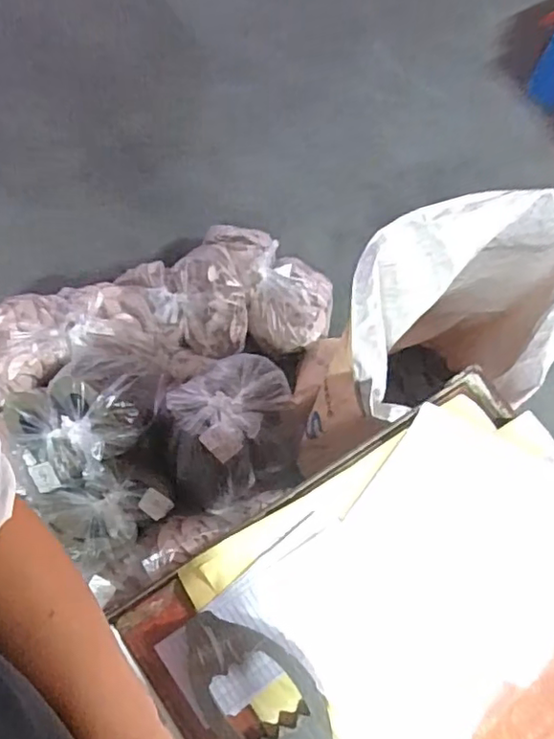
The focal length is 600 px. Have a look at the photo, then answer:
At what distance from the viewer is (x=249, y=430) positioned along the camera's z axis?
3.531 ft

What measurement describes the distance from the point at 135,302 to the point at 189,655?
93.9cm

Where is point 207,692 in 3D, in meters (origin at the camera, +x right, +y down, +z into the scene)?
(-0.065, 0.301, 0.500)

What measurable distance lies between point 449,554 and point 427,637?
8.6 cm

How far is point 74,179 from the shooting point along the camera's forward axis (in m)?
1.730

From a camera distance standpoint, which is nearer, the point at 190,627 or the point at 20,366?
the point at 190,627

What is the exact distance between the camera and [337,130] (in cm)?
191.1

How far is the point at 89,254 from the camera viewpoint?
165.9 centimetres

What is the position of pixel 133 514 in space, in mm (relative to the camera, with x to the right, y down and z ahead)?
(-277, 282, 1082)

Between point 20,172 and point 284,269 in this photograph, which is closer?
point 284,269

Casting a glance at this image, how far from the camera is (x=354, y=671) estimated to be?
1.784 ft

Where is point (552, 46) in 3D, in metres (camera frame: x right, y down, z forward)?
(0.675, -0.767, 1.875)

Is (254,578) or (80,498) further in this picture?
(80,498)

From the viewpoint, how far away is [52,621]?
306mm

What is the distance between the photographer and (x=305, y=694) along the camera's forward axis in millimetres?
497

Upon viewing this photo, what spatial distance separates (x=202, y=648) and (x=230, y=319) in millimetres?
929

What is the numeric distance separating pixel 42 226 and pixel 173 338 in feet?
1.996

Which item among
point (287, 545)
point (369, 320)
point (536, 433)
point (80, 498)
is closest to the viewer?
point (287, 545)

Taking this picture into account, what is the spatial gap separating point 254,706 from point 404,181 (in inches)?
60.38

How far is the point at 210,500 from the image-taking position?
112.9cm

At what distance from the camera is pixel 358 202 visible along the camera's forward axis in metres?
1.791

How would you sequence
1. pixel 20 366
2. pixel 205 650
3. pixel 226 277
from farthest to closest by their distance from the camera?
pixel 226 277, pixel 20 366, pixel 205 650

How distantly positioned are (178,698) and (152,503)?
0.641m
